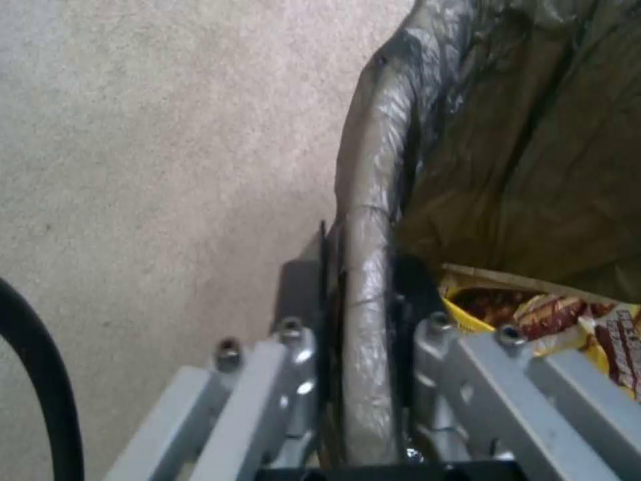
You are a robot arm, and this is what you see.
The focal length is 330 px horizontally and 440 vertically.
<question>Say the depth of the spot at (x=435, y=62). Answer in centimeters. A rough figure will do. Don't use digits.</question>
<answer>Thirteen centimetres</answer>
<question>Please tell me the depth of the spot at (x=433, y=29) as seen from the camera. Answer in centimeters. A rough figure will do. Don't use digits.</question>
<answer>Thirteen centimetres</answer>
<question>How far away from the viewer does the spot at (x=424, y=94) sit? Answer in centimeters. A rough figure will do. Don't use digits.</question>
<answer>Twelve centimetres</answer>
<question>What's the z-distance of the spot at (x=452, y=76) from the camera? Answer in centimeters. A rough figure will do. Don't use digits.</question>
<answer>Fourteen centimetres</answer>
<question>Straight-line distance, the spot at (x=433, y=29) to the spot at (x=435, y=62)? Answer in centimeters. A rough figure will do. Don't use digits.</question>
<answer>One centimetre</answer>
